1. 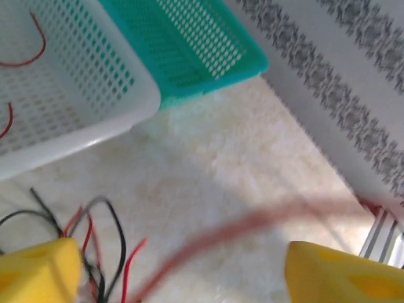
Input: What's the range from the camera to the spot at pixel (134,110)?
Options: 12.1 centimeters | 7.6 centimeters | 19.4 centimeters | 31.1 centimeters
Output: 31.1 centimeters
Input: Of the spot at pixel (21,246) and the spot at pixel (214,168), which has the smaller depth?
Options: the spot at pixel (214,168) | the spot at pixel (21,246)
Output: the spot at pixel (21,246)
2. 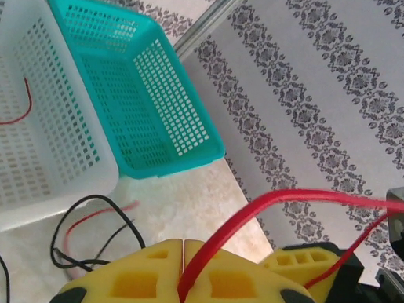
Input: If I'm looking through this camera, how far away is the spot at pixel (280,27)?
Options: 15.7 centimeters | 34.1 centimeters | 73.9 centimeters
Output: 73.9 centimeters
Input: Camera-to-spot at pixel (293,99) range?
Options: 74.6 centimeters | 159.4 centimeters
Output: 74.6 centimeters
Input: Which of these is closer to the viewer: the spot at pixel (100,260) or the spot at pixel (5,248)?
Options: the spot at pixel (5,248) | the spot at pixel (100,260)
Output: the spot at pixel (5,248)
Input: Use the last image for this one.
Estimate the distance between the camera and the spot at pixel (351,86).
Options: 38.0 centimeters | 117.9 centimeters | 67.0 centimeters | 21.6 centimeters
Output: 67.0 centimeters
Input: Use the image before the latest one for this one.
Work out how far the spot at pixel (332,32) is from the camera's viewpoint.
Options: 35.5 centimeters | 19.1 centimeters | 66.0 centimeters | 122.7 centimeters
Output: 66.0 centimeters
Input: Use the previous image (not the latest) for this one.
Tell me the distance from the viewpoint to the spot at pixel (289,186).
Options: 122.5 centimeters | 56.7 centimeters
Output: 56.7 centimeters
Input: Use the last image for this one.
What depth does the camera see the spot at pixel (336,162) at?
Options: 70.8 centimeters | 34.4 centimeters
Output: 70.8 centimeters
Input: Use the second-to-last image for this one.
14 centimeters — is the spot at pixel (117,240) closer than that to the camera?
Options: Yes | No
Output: No
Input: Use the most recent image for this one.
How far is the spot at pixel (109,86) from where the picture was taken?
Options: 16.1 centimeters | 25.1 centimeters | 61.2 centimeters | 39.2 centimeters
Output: 61.2 centimeters
